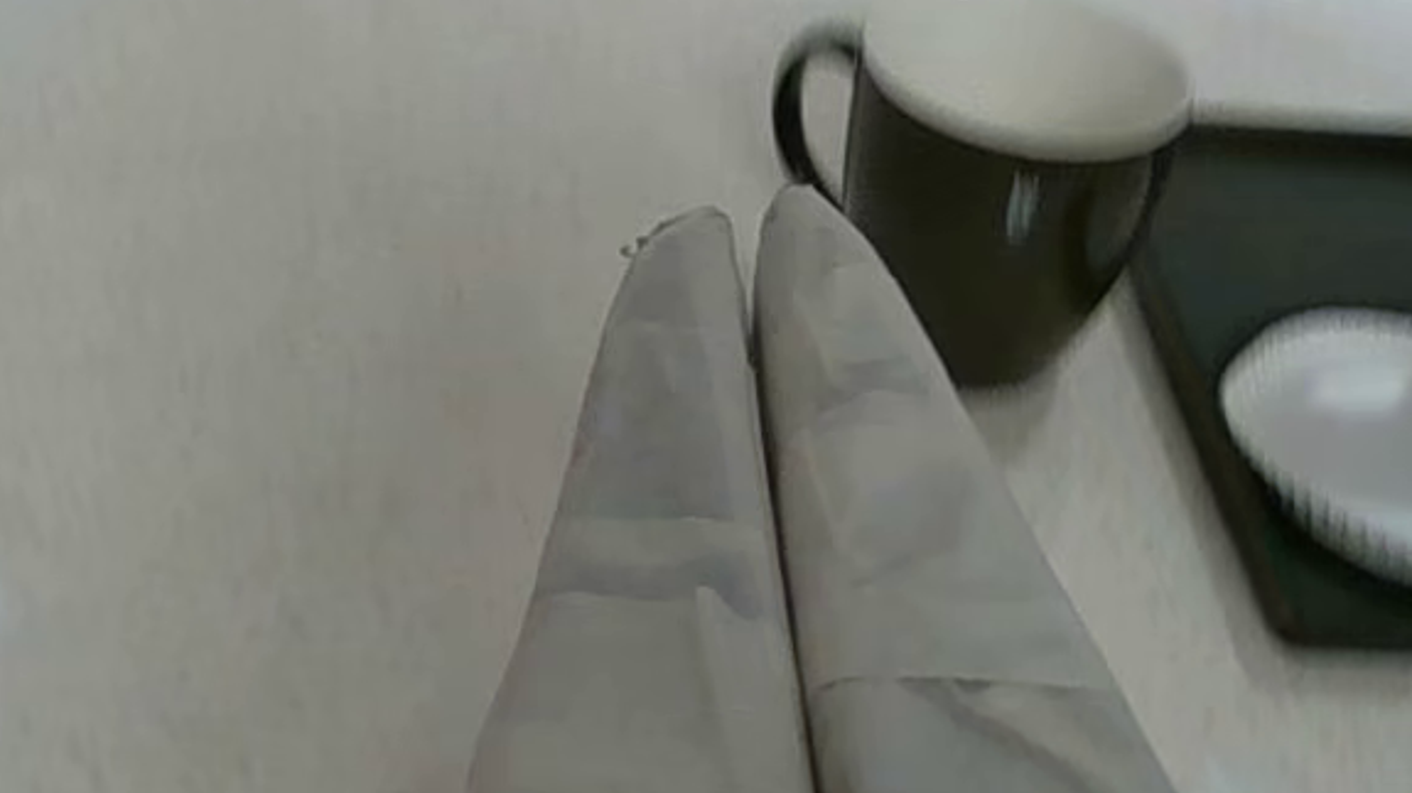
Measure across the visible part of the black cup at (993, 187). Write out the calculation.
Actual size ≈ 8.3 cm
Edges: (842, 151), (1143, 224)
Apparent size = √((1143 − 842)² + (224 − 151)²) = 310 px
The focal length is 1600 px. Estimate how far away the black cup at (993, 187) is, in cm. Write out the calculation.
Depth = focal length × actual size / apparent size = 1600 × 8.3 / 310 = 42.8 cm
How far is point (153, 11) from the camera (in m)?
0.64
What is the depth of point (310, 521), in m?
0.43
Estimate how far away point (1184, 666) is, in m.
0.40
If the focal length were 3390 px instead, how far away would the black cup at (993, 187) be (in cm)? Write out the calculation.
Depth = focal length × actual size / apparent size = 3390 × 8.3 / 310 = 90.8 cm
